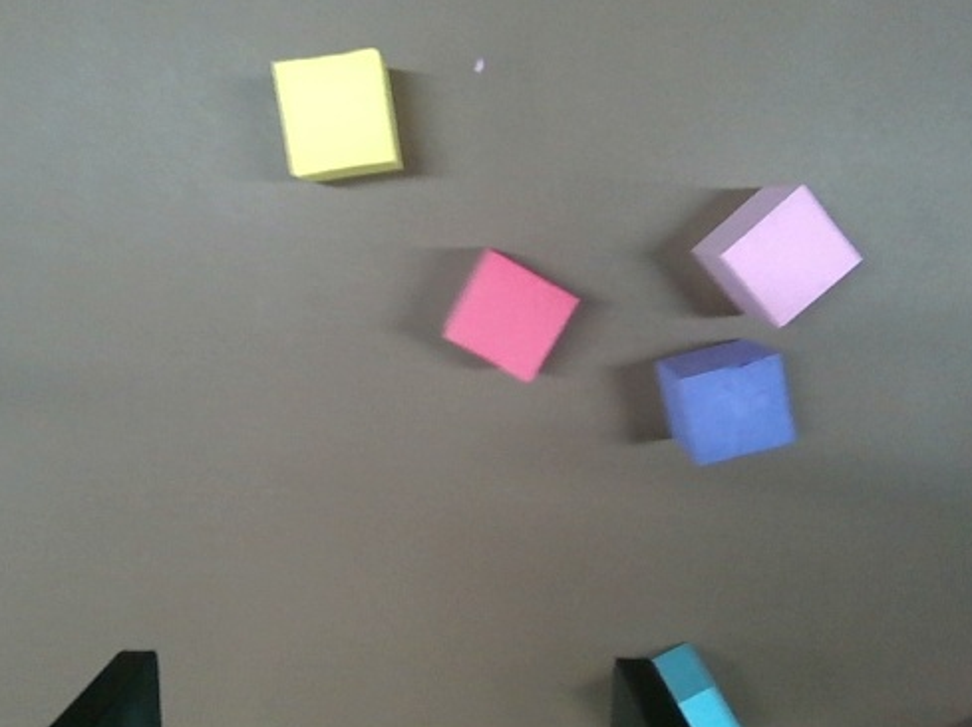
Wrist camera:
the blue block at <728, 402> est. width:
74 millimetres
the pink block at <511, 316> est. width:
64 millimetres
